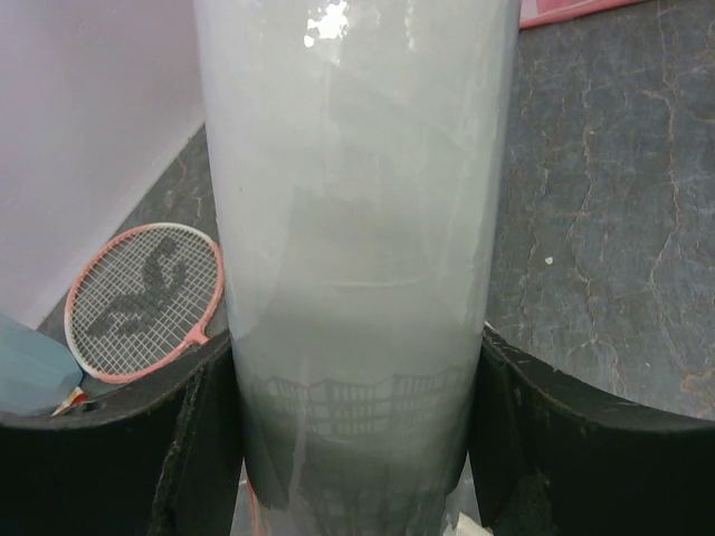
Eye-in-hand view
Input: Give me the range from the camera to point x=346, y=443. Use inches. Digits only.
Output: 3.7
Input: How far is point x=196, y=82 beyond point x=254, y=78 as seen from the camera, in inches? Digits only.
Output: 24.5
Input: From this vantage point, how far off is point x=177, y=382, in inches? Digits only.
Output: 3.3
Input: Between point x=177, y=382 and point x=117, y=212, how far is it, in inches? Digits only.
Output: 25.0
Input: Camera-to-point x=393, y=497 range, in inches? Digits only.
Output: 4.0
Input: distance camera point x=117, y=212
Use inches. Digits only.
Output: 24.6
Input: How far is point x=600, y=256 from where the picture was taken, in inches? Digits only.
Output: 14.3
